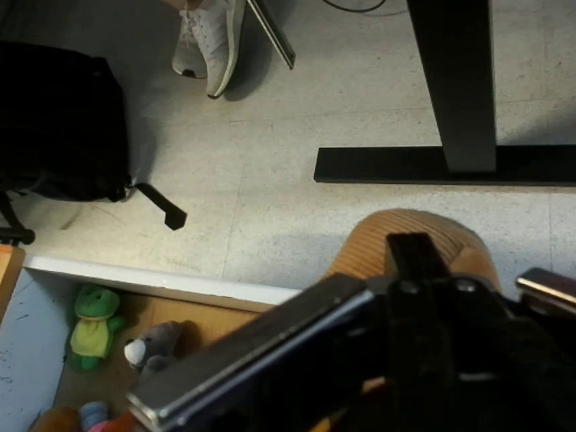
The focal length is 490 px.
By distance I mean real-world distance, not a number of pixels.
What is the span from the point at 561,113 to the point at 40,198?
1215mm

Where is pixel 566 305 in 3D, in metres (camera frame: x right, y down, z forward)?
(0.066, 0.021, 0.110)

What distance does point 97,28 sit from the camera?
1.470 meters

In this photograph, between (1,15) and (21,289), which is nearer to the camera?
(21,289)

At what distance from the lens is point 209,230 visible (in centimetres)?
104.9

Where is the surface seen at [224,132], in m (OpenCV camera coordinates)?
(-0.143, -0.191, 1.139)

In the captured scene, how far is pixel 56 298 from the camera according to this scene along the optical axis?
45.8 centimetres

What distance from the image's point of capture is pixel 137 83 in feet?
4.307

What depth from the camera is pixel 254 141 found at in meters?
1.095

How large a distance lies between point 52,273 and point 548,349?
435 millimetres

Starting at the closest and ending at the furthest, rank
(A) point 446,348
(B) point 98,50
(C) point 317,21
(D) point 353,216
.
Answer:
(A) point 446,348, (D) point 353,216, (C) point 317,21, (B) point 98,50

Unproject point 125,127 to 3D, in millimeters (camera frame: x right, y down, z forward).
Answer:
(-398, -220, 1257)

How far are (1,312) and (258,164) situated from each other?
69.8 centimetres

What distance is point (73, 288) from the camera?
0.473 meters

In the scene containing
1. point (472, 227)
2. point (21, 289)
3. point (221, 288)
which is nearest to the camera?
point (221, 288)

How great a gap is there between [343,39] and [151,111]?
19.92 inches

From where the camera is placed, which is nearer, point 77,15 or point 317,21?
point 317,21

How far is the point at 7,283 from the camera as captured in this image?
418 mm

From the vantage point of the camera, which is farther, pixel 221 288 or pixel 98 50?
pixel 98 50

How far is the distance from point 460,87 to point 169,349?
465 millimetres

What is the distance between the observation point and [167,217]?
3.604ft

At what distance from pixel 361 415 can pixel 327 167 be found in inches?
36.23

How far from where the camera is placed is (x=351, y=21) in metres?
1.116
